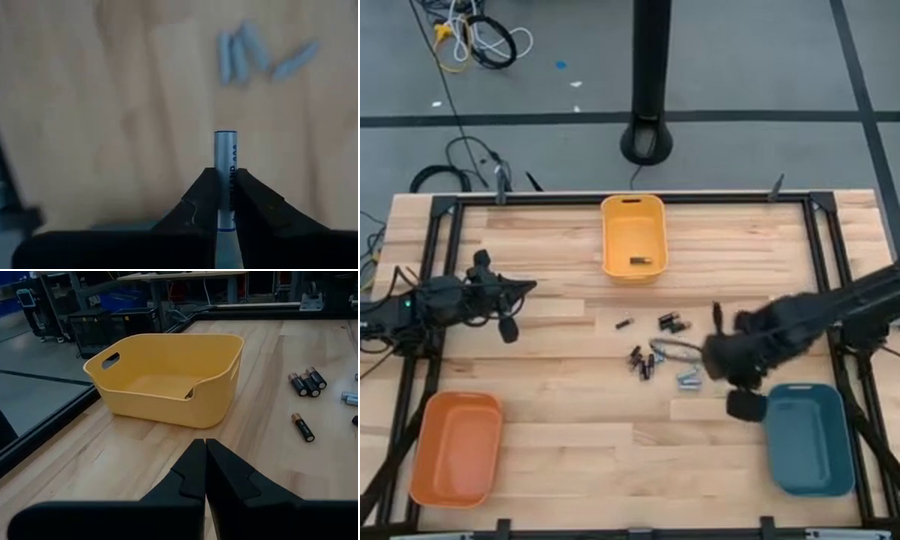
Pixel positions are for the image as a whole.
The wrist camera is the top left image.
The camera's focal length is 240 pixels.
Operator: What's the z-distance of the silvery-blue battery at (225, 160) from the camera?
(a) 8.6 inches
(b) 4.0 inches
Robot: (b) 4.0 inches
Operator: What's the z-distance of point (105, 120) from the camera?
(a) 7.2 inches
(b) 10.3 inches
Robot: (b) 10.3 inches
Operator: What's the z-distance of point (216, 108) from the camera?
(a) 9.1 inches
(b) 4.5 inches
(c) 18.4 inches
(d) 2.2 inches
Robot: (a) 9.1 inches
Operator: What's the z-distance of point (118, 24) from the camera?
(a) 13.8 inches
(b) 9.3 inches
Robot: (b) 9.3 inches
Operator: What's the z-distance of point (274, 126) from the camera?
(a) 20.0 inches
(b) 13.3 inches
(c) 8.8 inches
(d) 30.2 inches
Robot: (c) 8.8 inches
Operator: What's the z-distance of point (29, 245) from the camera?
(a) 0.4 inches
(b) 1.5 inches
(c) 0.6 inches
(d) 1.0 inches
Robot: (b) 1.5 inches
